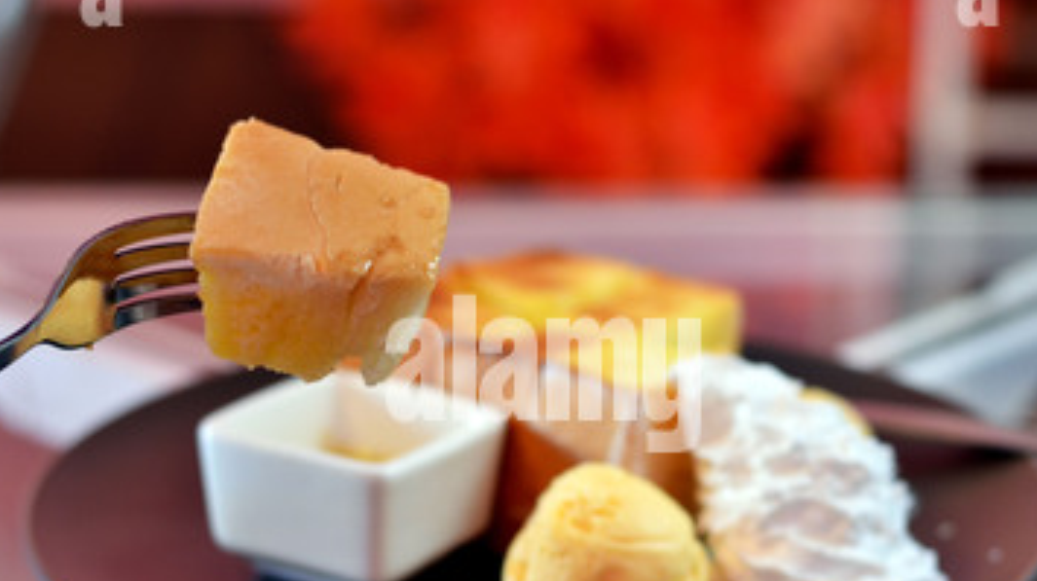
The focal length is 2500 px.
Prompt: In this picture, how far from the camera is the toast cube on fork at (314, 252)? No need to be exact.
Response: 49 cm

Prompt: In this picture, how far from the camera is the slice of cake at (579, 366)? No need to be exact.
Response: 67 cm

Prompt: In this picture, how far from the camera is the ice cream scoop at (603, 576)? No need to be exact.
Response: 58 cm

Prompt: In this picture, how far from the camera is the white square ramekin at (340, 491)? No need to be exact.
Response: 61 cm

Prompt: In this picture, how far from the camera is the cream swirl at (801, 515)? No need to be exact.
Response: 60 cm

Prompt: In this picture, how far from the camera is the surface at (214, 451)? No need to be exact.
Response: 63 cm

